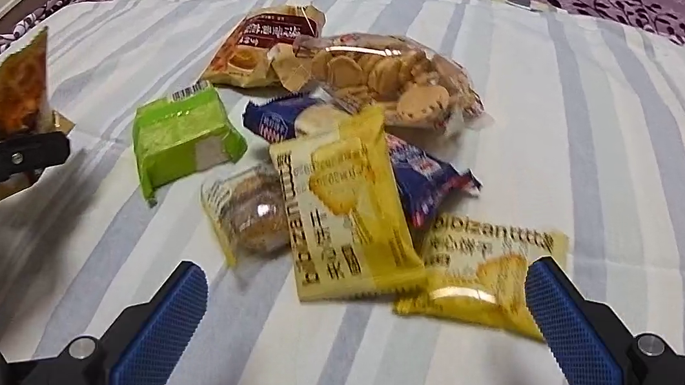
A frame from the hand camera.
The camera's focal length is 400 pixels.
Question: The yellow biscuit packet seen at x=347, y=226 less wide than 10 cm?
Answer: Yes.

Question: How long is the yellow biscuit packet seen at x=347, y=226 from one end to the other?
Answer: 7.1 cm.

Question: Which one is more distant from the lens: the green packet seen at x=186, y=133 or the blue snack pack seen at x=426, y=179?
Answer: The green packet.

